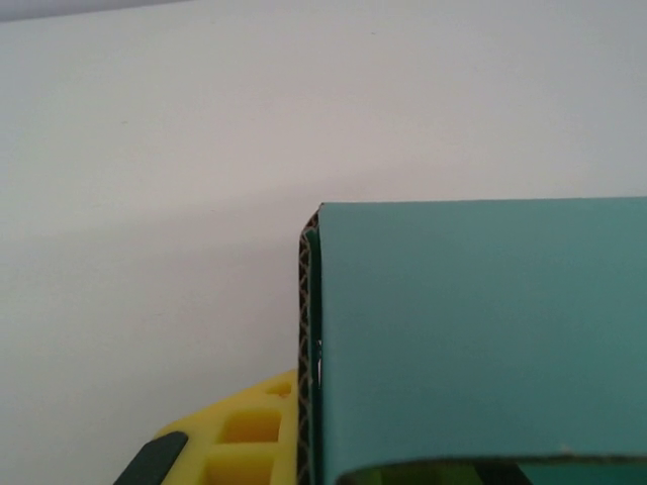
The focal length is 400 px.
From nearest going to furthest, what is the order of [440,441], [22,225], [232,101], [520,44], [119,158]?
1. [440,441]
2. [22,225]
3. [119,158]
4. [232,101]
5. [520,44]

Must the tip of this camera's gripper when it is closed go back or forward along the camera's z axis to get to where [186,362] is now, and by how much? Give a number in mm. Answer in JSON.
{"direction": "forward", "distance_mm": 54}

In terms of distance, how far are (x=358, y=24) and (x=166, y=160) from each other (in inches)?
7.70

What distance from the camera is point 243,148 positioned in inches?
8.71

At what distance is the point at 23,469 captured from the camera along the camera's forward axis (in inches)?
4.96

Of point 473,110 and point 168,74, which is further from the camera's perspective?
point 168,74

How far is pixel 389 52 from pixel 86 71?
21.5 cm

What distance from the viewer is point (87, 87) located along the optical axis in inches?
10.35

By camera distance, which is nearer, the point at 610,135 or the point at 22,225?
the point at 22,225

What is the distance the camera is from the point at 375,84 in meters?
0.258

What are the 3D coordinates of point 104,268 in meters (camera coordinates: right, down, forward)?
(-0.095, 0.011, 0.173)

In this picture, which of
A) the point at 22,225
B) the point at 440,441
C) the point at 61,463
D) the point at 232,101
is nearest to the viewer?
the point at 440,441

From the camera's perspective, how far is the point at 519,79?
0.849ft

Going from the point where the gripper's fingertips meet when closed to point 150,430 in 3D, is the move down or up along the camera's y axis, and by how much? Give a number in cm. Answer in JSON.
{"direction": "down", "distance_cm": 2.9}

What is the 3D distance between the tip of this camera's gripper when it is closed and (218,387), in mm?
63

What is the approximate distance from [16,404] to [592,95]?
1.095 feet

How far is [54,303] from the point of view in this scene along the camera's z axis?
16.3cm

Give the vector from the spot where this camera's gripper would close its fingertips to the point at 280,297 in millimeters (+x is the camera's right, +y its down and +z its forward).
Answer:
(-18, -12, 69)

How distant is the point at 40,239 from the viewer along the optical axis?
184mm

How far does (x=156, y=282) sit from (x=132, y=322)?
19mm

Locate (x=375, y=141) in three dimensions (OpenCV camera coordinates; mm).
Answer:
(31, -56, 222)

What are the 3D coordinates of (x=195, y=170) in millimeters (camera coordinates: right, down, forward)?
(-66, -39, 211)

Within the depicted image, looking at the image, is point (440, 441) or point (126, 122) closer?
point (440, 441)

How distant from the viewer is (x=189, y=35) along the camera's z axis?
0.999 feet

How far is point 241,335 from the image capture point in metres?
0.153

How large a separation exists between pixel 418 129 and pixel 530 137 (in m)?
0.063

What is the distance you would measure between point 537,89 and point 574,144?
0.183ft
